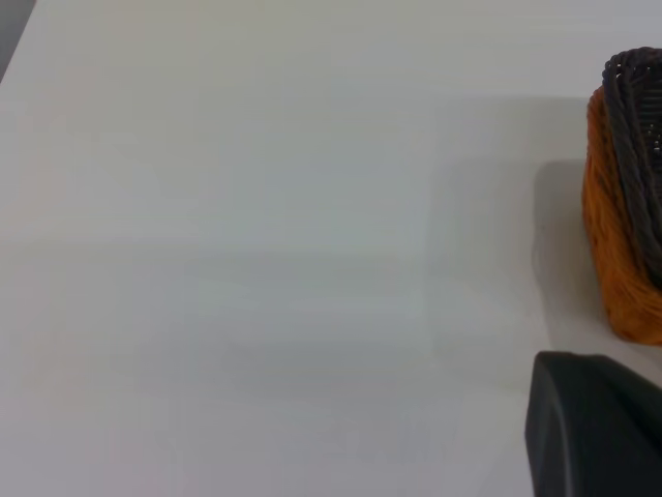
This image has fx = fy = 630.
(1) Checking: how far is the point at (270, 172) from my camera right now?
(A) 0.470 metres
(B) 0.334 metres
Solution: A
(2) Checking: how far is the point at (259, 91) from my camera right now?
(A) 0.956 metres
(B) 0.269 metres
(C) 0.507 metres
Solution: C
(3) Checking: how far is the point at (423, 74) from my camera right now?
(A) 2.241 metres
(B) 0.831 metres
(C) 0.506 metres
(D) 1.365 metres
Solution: C
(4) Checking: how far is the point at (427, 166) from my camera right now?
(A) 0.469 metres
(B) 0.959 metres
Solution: A
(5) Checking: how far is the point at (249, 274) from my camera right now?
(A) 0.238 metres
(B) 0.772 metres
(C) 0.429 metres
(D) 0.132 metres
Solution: C
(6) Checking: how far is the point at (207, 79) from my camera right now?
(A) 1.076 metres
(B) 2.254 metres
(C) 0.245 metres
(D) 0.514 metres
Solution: D
